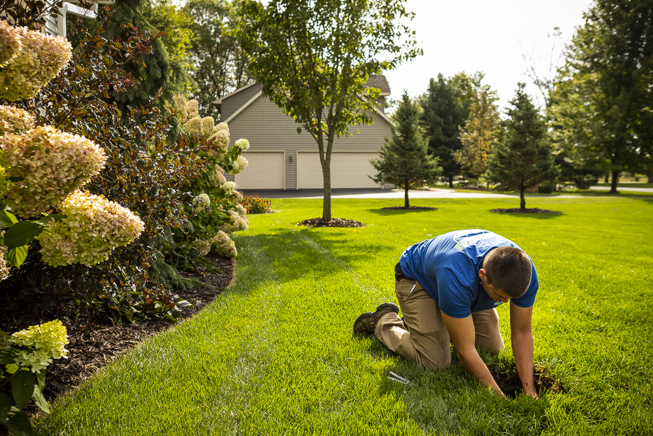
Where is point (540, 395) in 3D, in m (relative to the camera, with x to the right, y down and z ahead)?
(1.35, 1.12, 2.46)

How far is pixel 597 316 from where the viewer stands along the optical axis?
392cm

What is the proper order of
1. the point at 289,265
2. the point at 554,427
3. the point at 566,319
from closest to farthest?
the point at 554,427, the point at 566,319, the point at 289,265

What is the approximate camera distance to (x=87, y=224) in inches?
65.0

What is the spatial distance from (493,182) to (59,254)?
56.3ft

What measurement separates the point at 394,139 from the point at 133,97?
42.0 feet

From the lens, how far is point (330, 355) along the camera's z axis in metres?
3.00

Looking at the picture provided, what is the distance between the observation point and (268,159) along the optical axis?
24109 millimetres

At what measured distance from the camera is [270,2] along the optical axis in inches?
375

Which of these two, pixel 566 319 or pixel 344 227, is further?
pixel 344 227

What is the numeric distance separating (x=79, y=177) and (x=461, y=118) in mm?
39412

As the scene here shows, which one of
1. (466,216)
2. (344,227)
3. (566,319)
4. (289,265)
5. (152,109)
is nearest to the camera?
(152,109)

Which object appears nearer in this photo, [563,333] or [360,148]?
[563,333]

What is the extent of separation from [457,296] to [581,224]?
1118 cm

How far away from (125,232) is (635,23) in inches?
1285

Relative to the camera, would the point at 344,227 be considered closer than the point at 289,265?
No

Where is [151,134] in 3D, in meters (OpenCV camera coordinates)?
(-1.45, -0.69, 3.23)

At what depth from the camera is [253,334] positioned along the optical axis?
3371 mm

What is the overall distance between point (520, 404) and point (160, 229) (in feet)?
9.11

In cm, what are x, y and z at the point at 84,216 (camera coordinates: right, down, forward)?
(-102, -1, 165)

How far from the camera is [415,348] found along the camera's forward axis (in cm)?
288

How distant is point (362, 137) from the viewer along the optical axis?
2395cm

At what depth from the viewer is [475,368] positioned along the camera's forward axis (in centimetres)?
240
